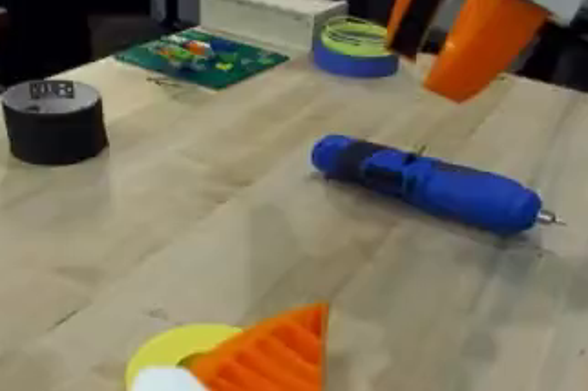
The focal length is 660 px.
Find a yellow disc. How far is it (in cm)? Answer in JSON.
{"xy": [190, 338], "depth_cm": 39.4}
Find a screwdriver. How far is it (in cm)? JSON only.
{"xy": [466, 196], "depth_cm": 54.7}
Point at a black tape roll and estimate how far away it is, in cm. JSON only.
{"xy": [55, 132], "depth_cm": 56.8}
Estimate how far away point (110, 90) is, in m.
0.739
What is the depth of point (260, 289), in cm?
46.8
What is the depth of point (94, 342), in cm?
40.7
